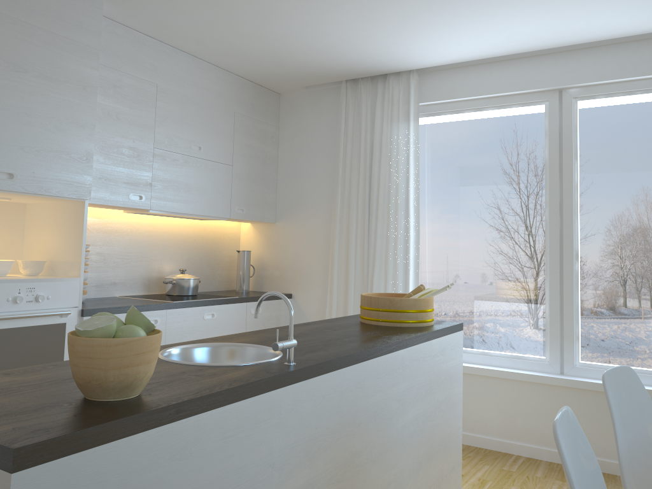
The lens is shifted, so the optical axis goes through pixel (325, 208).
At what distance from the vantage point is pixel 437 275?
4230 mm

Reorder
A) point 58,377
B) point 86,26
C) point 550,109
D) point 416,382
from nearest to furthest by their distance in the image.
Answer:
point 58,377 < point 416,382 < point 86,26 < point 550,109

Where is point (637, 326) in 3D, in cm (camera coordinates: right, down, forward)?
(195, 74, 353)

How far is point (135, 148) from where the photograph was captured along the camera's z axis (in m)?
3.64

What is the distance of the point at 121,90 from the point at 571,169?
298cm

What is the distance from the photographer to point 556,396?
365cm

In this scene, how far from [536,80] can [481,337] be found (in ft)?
6.05

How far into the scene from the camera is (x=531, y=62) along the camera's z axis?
12.8 ft

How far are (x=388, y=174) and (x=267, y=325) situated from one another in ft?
5.01

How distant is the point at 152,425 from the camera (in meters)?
1.18

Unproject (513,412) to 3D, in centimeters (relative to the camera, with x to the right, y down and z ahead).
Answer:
(126, 136, 378)

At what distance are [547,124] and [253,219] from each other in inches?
93.1

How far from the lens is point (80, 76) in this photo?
3.08m

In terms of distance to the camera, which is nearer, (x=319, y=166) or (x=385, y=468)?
(x=385, y=468)

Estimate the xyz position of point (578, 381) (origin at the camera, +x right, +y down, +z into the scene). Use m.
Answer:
(1.59, 1.09, 3.55)

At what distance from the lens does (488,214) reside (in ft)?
13.4

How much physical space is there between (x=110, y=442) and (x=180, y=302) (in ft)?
8.71

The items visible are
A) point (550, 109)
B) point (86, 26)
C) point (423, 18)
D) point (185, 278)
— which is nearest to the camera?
point (86, 26)

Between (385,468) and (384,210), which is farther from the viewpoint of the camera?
(384,210)

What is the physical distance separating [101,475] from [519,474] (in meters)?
3.02

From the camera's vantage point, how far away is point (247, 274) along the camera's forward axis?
4.81 meters

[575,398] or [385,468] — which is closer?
[385,468]

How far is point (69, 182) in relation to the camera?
9.88 feet
